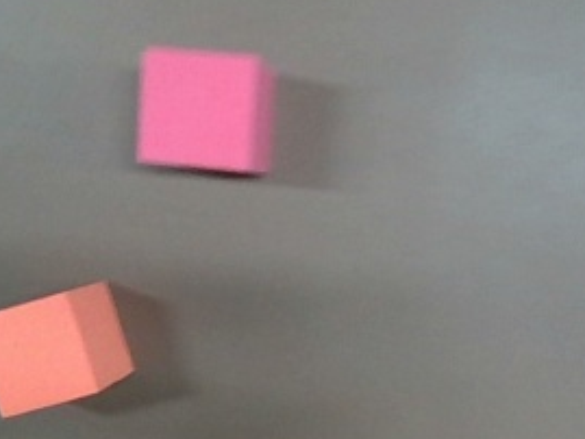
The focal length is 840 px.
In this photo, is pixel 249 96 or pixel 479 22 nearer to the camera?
pixel 249 96

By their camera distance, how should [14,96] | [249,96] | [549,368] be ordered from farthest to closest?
[14,96] > [549,368] > [249,96]

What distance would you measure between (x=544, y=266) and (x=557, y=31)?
0.441 feet

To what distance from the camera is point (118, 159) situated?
528 mm

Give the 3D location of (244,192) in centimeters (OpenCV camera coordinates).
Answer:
(-2.8, -1.5, 51.6)

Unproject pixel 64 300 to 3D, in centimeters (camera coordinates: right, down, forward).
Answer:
(-12.3, 4.5, 46.9)

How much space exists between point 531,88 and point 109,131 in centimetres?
25.1

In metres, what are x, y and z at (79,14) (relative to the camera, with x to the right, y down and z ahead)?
(-0.124, -0.119, 0.528)

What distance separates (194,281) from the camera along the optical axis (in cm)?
52.3

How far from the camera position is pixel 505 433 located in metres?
0.494

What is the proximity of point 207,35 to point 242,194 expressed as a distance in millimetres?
94

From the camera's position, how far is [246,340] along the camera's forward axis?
51.8cm

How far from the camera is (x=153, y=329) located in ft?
1.732

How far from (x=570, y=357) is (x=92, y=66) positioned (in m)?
0.334

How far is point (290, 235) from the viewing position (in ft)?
1.680

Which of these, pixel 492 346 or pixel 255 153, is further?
pixel 492 346

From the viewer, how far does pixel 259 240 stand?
515 mm

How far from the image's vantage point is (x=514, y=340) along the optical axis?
0.491m

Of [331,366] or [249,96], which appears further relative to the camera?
[331,366]

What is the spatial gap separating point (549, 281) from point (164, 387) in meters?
0.245

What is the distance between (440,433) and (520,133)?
0.186 m

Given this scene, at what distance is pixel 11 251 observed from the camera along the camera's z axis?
54.1 centimetres

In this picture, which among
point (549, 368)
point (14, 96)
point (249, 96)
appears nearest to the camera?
point (249, 96)
